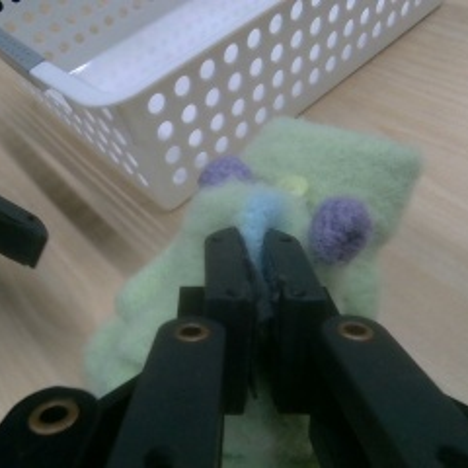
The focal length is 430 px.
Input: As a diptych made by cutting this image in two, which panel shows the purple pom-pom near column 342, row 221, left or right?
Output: Right
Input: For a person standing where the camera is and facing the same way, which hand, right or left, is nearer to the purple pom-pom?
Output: Right
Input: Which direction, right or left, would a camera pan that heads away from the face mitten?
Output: Left
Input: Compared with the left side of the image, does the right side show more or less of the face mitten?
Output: More
